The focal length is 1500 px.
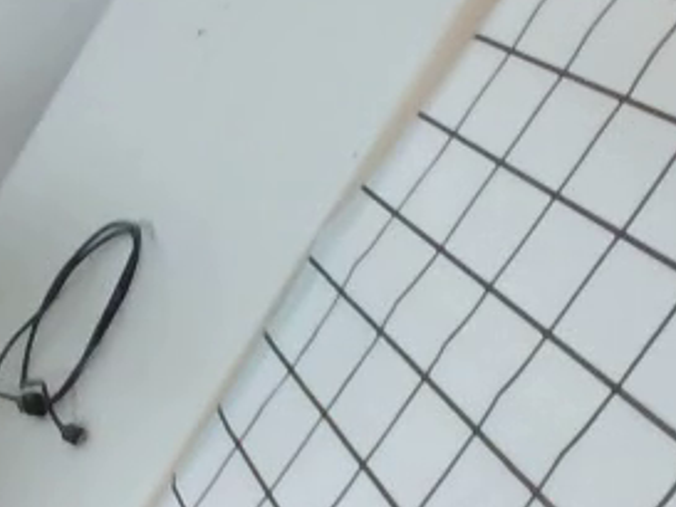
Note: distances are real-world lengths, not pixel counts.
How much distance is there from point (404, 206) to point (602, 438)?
0.199 m

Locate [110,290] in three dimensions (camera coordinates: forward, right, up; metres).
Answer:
(0.863, -0.131, -0.021)

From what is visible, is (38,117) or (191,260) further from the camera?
(38,117)

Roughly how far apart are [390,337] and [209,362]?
0.146 m

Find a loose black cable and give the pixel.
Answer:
(68, 322)

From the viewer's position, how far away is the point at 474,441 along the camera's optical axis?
50.7 centimetres

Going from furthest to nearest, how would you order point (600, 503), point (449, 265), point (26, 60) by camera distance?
point (26, 60) → point (449, 265) → point (600, 503)

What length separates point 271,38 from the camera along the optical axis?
85.6cm

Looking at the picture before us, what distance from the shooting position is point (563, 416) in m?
0.476

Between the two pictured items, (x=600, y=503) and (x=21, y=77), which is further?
(x=21, y=77)

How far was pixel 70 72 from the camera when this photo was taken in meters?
1.164

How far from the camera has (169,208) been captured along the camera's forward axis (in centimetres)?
85.0

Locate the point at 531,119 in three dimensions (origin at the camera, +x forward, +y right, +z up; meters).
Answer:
(0.587, 0.074, 0.051)

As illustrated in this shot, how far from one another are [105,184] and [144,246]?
12.9 centimetres

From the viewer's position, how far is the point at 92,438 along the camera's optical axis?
773 millimetres

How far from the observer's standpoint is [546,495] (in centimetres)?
46.3

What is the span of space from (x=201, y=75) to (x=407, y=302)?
37.3 centimetres

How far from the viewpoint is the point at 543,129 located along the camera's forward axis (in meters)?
0.576
